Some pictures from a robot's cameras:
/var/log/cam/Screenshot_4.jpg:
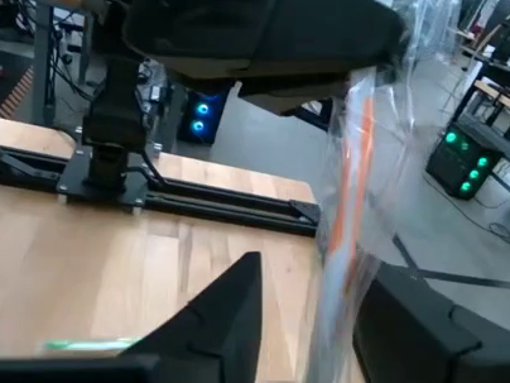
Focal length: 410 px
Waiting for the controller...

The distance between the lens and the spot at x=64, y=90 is 2375 millimeters.
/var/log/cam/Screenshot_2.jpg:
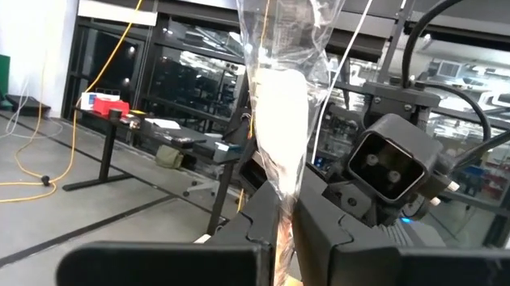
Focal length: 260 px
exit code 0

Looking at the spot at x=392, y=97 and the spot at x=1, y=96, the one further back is the spot at x=1, y=96.
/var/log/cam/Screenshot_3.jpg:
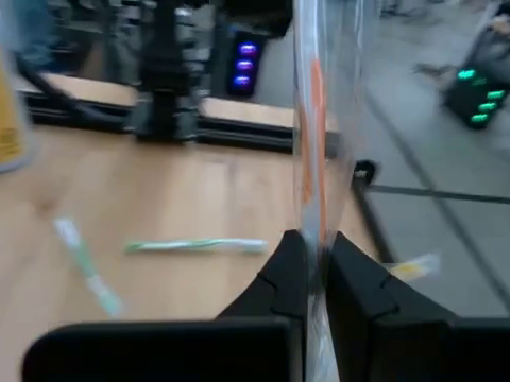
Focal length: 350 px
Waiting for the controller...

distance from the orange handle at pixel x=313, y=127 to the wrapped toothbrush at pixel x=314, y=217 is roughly 29 millimeters
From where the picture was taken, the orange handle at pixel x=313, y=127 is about 109 millimeters away.
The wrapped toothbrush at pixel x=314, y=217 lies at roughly 111 millimeters from the camera.
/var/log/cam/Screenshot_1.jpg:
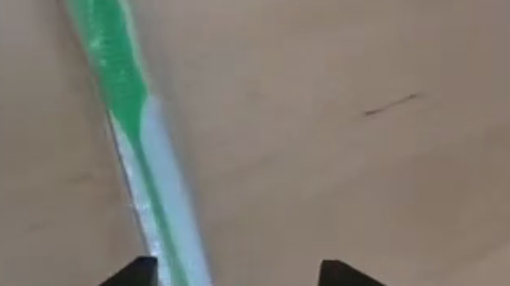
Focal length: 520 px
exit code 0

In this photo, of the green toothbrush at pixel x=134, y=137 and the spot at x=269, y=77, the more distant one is the spot at x=269, y=77.
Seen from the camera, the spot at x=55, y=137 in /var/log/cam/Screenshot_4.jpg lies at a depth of 747 millimeters.
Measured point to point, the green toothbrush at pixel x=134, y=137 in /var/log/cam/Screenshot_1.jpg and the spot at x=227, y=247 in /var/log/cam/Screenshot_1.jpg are 43 millimeters apart.
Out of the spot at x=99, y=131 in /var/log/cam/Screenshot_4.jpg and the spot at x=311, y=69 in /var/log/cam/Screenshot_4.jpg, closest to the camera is the spot at x=311, y=69 in /var/log/cam/Screenshot_4.jpg.
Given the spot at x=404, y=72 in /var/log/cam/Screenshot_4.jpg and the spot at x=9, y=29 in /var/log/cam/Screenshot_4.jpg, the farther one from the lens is the spot at x=9, y=29 in /var/log/cam/Screenshot_4.jpg.
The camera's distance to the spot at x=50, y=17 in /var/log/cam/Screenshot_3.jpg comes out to 2930 millimeters.
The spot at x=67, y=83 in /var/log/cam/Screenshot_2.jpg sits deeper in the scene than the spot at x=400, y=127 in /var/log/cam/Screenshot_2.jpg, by 4203 millimeters.
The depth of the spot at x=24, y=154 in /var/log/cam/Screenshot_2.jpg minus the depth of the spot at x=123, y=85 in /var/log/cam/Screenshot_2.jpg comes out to -1080 millimeters.
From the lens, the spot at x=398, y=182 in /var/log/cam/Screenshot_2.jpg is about 180 millimeters away.
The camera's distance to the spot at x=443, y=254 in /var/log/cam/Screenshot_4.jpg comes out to 2573 millimeters.
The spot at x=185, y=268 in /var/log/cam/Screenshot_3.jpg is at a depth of 467 millimeters.
